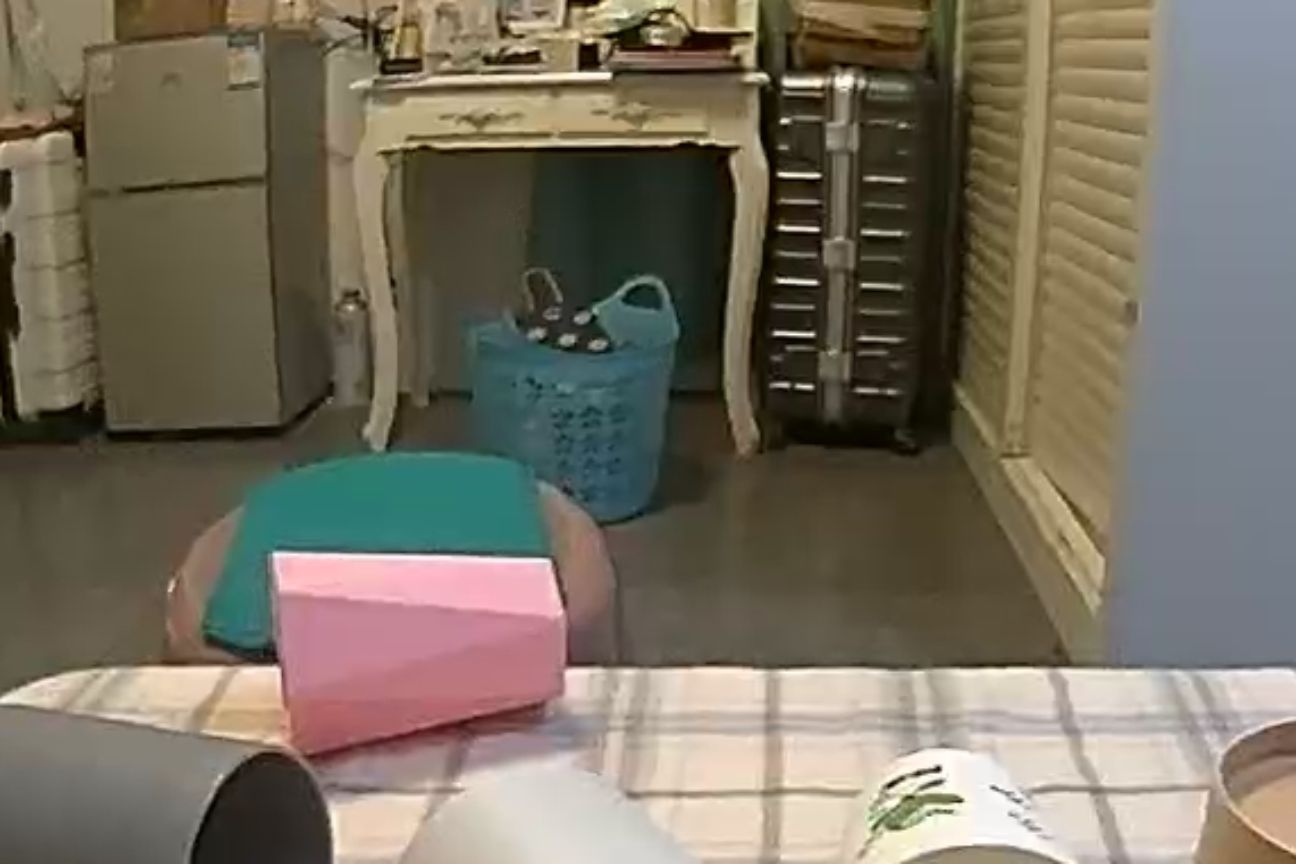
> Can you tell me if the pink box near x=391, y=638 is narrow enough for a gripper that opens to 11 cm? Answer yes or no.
yes
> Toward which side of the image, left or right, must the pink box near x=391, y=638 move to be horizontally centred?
right
